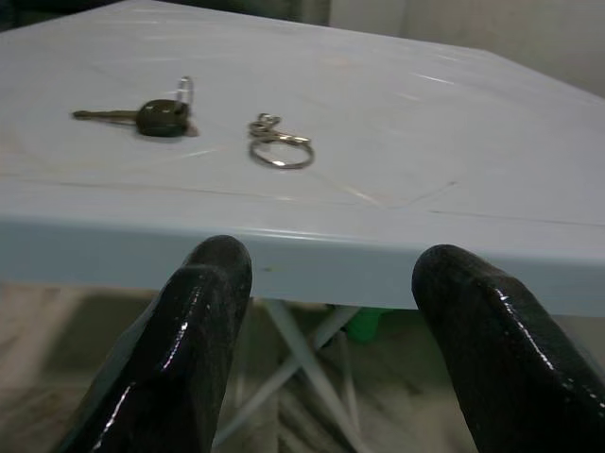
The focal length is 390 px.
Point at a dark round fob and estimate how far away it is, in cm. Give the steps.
Position in the image: (163, 117)
Edge pixels: (135, 117), (187, 117)
Apparent size = 187 - 135 = 52 px
Real size ≈ 3.2 cm
Depth = focal length * real size / apparent size = 390 * 3.2 / 52 = 24.0 cm
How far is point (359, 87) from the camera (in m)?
0.400
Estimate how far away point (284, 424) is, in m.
0.833
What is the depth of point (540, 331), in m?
0.063
